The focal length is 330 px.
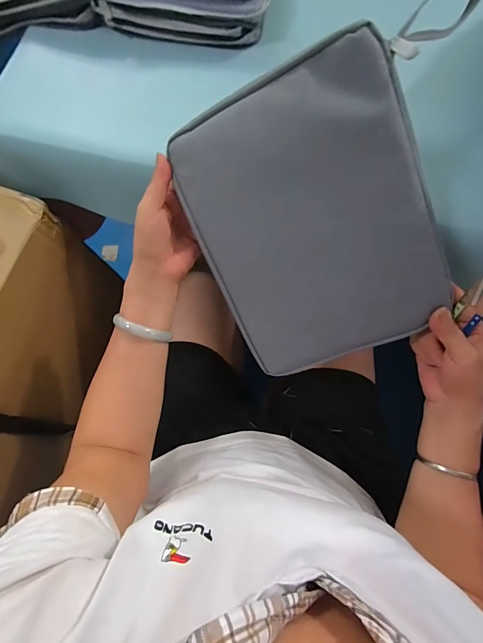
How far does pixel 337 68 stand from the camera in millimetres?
276

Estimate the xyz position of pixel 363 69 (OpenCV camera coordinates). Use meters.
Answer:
(0.100, -0.207, 0.270)

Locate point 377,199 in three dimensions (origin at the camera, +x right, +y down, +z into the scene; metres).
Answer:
(0.125, -0.112, 0.304)

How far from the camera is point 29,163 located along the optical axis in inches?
18.98

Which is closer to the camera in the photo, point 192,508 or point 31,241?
point 192,508

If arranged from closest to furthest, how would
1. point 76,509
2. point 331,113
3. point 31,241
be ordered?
point 76,509
point 331,113
point 31,241

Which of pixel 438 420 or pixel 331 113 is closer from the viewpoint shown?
pixel 331 113

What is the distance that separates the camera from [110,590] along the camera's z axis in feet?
0.570

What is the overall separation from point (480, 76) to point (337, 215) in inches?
12.24

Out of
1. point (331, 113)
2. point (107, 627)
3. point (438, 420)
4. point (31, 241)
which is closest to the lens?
point (107, 627)

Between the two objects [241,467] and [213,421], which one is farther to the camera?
[213,421]

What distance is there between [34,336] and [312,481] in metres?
0.422

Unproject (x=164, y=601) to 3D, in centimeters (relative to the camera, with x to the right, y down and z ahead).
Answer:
(-4.0, 14.7, 17.4)

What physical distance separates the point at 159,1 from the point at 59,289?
0.408 m

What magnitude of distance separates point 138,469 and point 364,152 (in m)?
0.373

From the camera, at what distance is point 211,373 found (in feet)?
1.668

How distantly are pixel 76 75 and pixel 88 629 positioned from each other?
0.607 metres

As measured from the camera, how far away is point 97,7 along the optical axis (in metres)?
0.440

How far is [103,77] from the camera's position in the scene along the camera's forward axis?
0.480m

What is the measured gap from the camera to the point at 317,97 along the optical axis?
28.6 centimetres

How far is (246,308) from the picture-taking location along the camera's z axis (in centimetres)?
37.1

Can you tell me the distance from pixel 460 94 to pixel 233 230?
0.358 metres

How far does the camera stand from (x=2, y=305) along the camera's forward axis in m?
0.423
